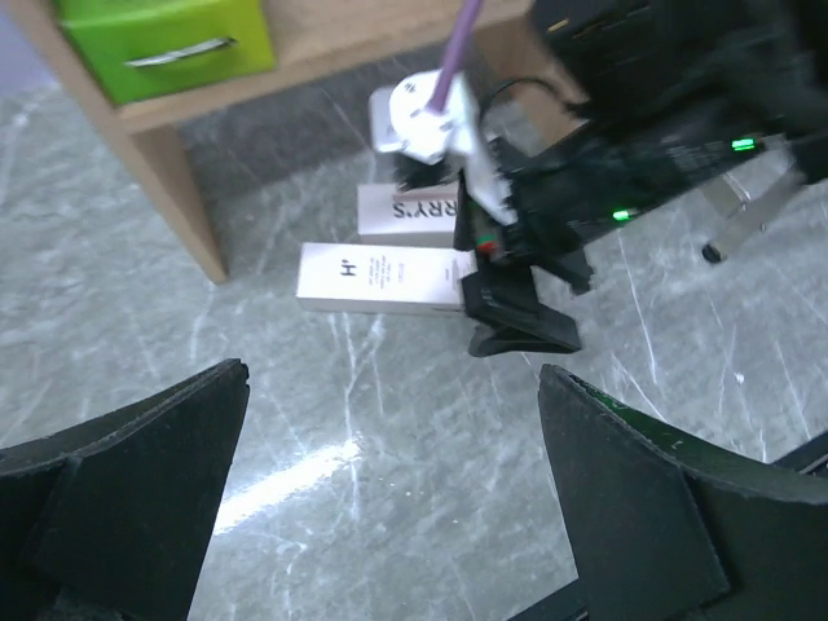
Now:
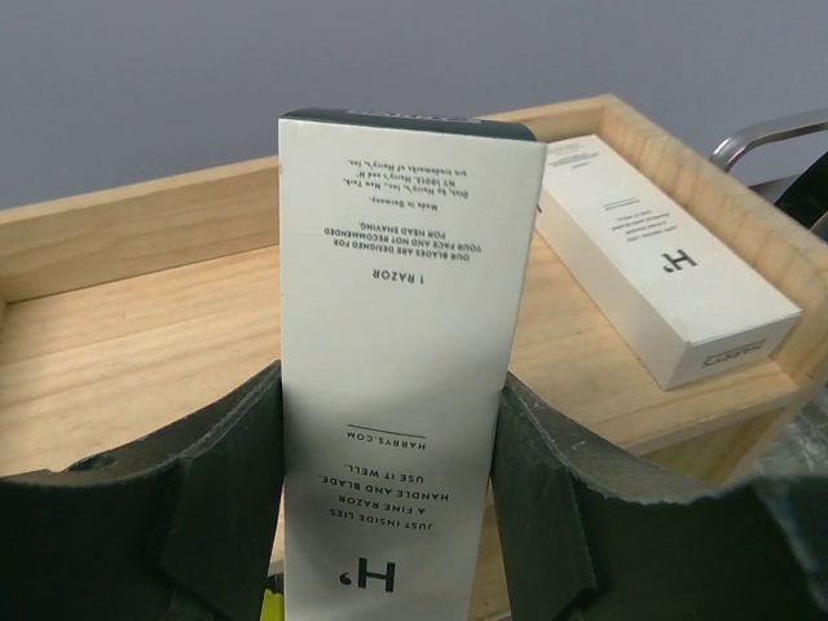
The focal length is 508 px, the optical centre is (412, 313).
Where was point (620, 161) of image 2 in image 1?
out of view
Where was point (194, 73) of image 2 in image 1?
out of view
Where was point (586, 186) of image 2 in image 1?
out of view
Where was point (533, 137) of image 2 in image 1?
moved
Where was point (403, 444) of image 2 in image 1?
out of view
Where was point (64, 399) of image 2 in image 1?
out of view
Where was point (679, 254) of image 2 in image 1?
out of view
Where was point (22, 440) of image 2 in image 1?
out of view
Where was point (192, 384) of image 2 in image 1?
out of view
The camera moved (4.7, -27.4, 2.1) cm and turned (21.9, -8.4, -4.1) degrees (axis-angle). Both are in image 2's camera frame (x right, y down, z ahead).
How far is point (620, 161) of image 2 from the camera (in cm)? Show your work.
In image 1: out of view, so can't triangulate
Depth by eye ≈ 29.8 cm
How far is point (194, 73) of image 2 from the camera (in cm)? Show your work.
In image 1: out of view, so can't triangulate
Depth by eye ≈ 37.7 cm
